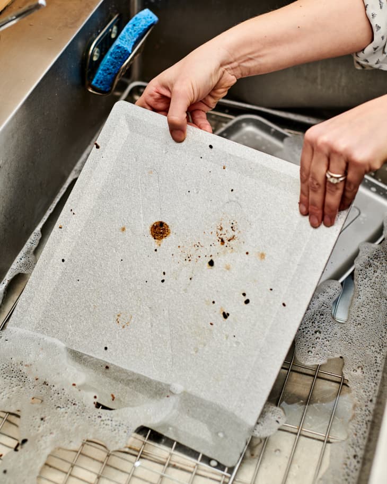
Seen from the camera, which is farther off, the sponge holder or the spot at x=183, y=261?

sponge holder

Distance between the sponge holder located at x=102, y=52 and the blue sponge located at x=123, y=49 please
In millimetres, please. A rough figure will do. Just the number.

31

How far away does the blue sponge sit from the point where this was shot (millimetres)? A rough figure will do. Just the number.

788

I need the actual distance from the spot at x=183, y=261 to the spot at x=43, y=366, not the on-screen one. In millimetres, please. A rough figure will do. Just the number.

176

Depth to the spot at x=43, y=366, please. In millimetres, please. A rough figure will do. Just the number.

666

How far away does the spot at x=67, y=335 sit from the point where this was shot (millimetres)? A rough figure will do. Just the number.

665

